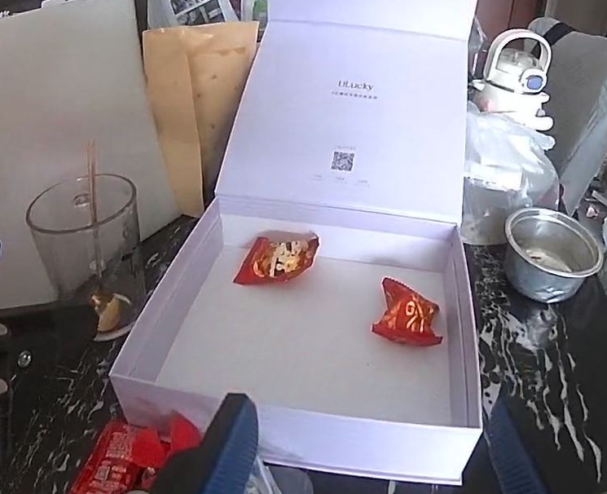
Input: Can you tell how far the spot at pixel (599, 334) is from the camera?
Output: 0.390 m
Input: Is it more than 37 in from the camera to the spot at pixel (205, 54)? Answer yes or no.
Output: no
